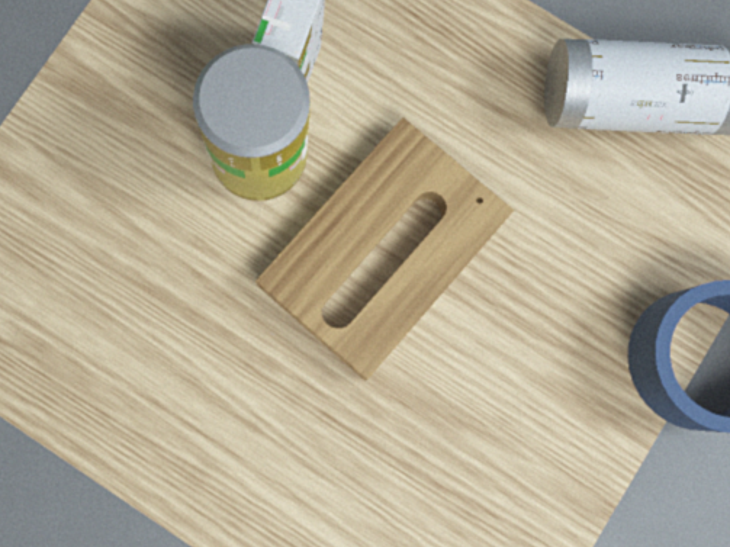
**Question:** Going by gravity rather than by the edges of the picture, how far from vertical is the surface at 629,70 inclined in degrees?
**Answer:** 90

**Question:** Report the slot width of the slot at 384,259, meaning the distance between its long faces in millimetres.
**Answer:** 22

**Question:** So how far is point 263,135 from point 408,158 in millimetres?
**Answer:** 136

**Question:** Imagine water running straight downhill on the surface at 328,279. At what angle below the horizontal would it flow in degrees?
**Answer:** 1

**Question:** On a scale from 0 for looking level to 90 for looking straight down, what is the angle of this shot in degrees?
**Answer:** 81

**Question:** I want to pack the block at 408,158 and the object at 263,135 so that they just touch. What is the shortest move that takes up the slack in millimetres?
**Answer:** 26

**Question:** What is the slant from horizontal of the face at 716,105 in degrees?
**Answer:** 39

